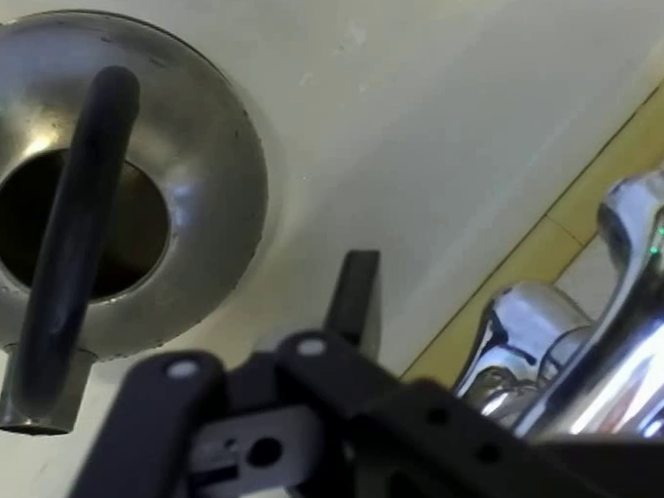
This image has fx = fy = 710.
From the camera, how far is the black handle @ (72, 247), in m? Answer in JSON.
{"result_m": 0.23}

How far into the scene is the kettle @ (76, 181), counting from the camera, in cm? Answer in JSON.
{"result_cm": 24}

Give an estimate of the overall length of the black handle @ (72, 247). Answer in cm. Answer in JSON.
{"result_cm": 13}

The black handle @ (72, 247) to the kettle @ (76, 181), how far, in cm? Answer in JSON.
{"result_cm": 2}

